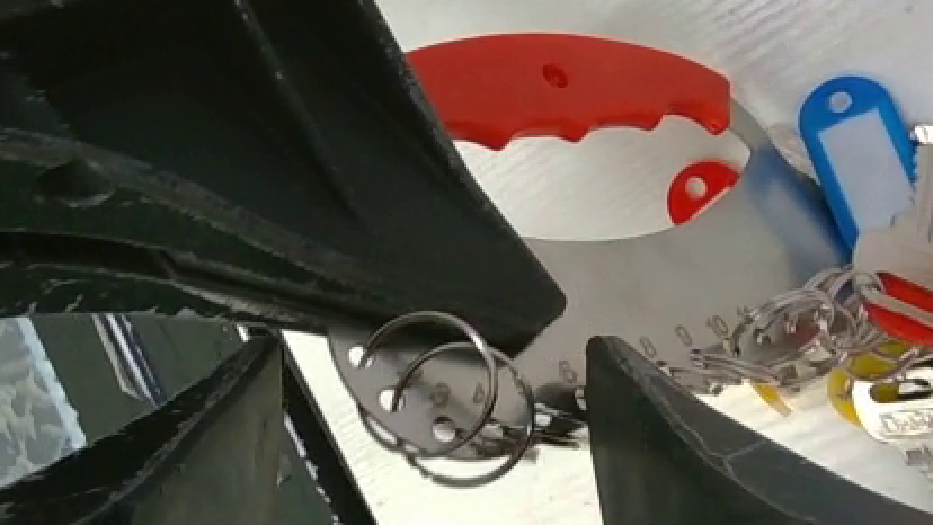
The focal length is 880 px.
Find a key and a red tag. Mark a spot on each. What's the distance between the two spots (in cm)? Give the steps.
Key: pixel (913, 413), depth ~ 21.6 cm
Red tag: pixel (704, 181), depth ~ 23.5 cm
Offset across the image ~ 7.5 cm
Depth offset = 23.5 - 21.6 = 1.9 cm
Total distance = sqrt(offset across the image**2 + depth offset**2) = sqrt(7.5**2 + 1.9**2) = 7.7 cm
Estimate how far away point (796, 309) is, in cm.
19.2
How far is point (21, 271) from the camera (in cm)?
12.9
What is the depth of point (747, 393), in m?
0.243
